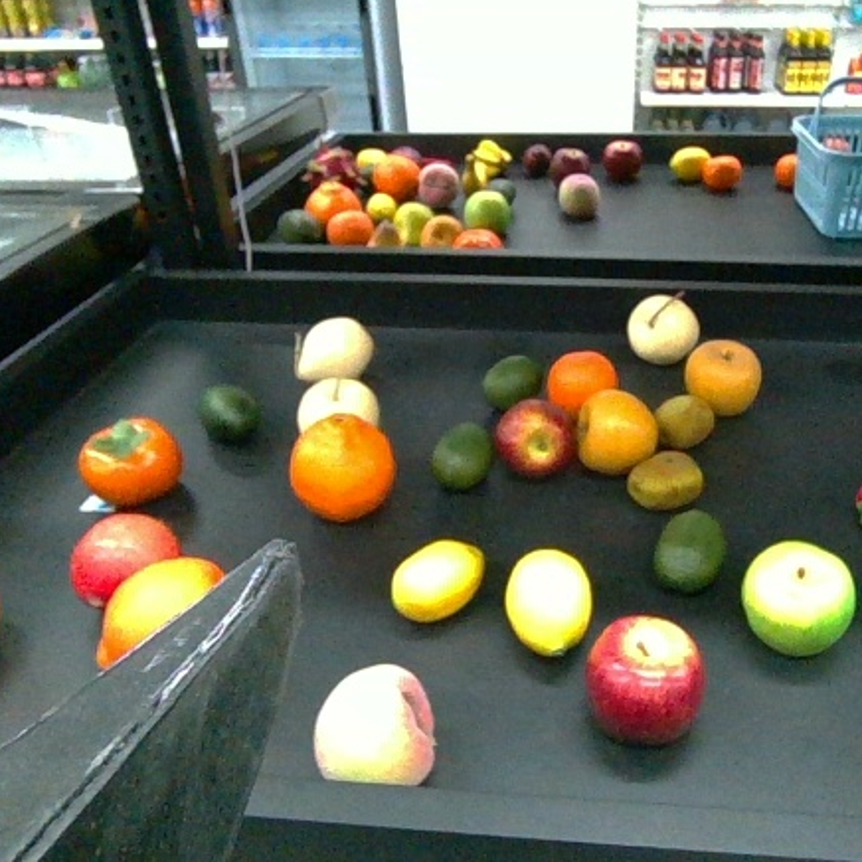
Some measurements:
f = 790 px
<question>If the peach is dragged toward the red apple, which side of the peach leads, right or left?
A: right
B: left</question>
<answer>A</answer>
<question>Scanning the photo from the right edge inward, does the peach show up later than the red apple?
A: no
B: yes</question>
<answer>B</answer>
